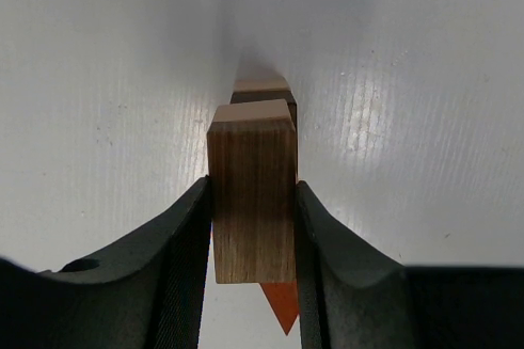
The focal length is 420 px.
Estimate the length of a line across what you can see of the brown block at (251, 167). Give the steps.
Actual size ≈ 6.8 cm
Edges: (251, 102), (251, 282)
Apparent size = 282 − 102 = 180 px
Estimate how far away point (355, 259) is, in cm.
7.9
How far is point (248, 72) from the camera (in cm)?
23.6
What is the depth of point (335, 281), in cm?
6.7
